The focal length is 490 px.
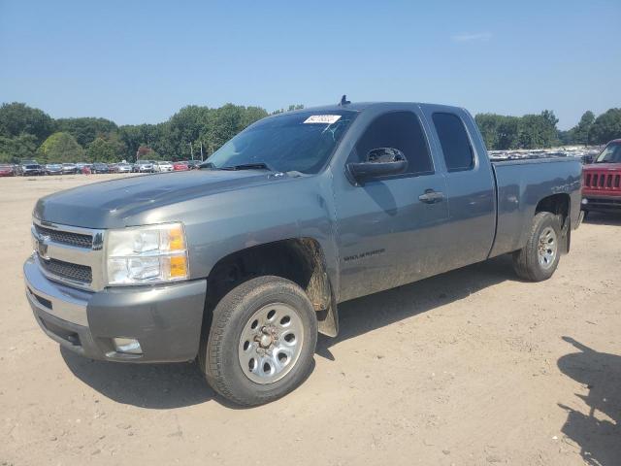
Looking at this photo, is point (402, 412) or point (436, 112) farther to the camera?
point (436, 112)

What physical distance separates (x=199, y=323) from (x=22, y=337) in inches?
97.8

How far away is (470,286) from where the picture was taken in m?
5.91

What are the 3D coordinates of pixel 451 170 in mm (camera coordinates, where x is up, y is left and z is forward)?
(580, -1309, 4551)

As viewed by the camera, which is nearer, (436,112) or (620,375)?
(620,375)

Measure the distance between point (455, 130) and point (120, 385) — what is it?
3.76m

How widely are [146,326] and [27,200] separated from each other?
62.3 ft

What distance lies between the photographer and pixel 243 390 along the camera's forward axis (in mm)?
3145

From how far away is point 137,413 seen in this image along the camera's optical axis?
326cm

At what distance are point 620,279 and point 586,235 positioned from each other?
345cm

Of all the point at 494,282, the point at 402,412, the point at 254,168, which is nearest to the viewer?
the point at 402,412

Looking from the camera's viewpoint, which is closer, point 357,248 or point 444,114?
point 357,248

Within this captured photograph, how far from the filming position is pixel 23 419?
3.16m

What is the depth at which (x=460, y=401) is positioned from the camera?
129 inches

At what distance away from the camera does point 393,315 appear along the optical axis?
495 centimetres

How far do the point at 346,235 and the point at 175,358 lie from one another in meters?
1.45

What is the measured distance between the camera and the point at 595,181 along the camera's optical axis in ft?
34.1

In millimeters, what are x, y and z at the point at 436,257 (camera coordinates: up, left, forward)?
(-221, -1124, 4391)

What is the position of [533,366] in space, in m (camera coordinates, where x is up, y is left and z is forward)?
(-1.02, -1.71, 3.76)

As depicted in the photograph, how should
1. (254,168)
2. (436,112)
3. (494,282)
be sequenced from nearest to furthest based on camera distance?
1. (254,168)
2. (436,112)
3. (494,282)

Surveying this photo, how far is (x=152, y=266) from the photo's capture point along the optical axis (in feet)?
9.13

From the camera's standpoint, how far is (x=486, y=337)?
14.2 feet

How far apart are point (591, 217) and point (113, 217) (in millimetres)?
11772
